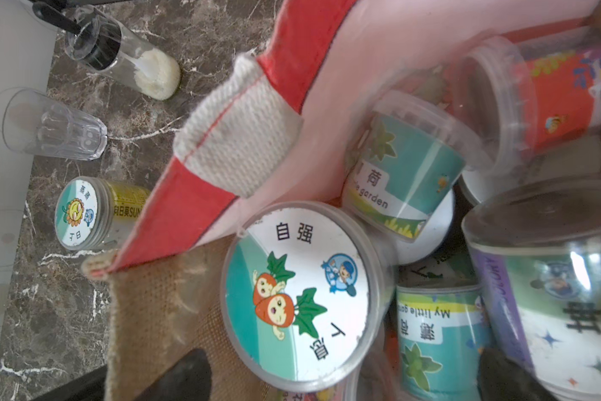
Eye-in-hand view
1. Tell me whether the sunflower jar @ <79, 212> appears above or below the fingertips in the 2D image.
Above
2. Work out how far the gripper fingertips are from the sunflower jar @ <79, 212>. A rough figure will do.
Approx. 40 cm
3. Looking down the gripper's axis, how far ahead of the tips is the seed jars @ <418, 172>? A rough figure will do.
Approx. 8 cm
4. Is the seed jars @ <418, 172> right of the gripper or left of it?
Right
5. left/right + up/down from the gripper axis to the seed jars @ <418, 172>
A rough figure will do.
4 cm to the right; 3 cm up
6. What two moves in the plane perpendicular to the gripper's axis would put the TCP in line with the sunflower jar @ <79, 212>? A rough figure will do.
32 cm to the left; 8 cm down
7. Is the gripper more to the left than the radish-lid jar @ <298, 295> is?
No
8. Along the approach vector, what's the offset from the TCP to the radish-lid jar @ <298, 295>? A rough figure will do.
Approx. 4 cm
